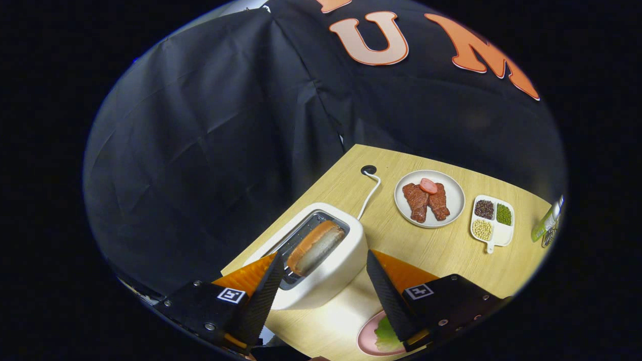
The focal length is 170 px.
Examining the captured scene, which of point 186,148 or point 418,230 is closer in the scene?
point 418,230

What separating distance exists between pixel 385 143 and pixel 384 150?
23.8 centimetres

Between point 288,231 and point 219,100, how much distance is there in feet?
2.419

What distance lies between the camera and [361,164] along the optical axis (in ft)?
2.025

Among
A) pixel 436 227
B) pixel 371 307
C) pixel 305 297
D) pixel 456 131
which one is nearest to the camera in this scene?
pixel 305 297

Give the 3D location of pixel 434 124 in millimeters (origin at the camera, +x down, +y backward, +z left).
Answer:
(-259, -518, -447)

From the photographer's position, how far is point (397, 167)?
1.791 ft

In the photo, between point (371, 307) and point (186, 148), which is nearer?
point (371, 307)

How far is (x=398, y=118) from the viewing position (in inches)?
25.76

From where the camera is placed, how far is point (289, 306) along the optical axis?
0.527 feet

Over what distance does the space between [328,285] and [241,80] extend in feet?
3.079

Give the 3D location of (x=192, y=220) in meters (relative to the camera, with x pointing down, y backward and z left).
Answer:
(0.209, -0.598, 0.609)

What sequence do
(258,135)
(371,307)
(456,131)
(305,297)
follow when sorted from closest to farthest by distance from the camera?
(305,297), (371,307), (456,131), (258,135)

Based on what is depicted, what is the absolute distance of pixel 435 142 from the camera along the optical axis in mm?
568

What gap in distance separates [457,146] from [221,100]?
103.2cm

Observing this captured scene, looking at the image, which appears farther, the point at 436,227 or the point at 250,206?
the point at 250,206

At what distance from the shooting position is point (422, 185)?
396 mm

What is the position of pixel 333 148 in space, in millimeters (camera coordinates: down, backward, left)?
(-225, -1011, -78)

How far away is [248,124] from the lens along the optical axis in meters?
0.712

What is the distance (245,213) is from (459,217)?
895 mm

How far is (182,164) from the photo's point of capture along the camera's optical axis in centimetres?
54.2

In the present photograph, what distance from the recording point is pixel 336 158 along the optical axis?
3.441ft

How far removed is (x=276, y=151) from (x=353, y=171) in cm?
45.9
